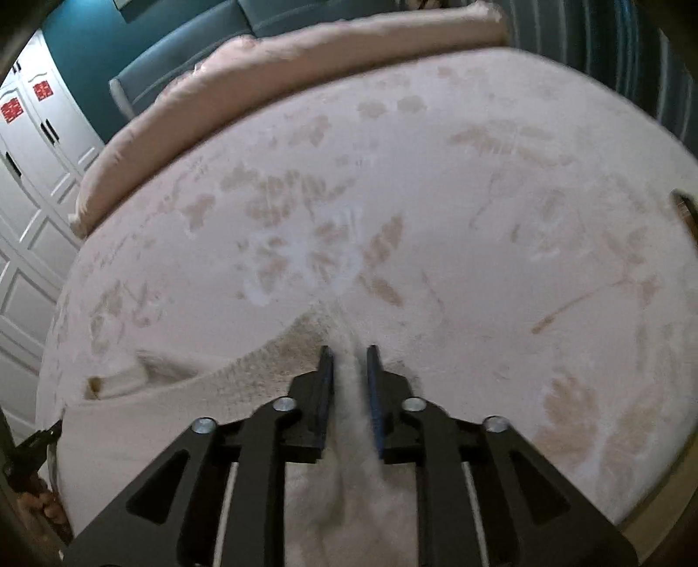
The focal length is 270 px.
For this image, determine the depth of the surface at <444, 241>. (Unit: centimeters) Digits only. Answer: 18.4
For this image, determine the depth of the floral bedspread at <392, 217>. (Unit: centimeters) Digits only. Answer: 21.0
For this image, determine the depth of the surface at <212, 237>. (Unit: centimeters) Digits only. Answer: 27.4
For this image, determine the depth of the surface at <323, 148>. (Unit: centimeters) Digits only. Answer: 31.3
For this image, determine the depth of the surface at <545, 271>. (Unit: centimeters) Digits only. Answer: 14.8
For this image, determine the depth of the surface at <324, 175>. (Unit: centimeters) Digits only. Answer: 27.2
